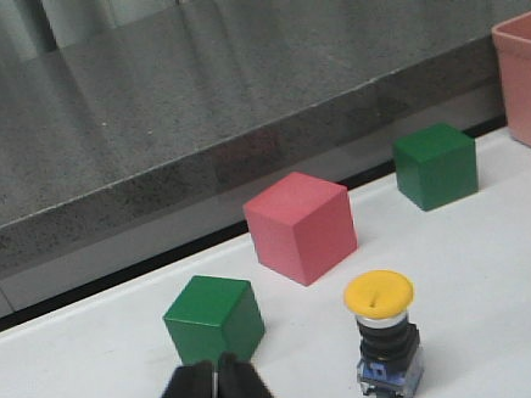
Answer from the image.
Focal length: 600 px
Prompt: If the image were rotated by two quarter turns, would the green cube seen at 435,158 sit on the right or left?
Response: left

Prompt: For someone facing the lens head-on, which arm, left or right, could reach the green cube seen at 435,158 without crossing their body?
Response: left

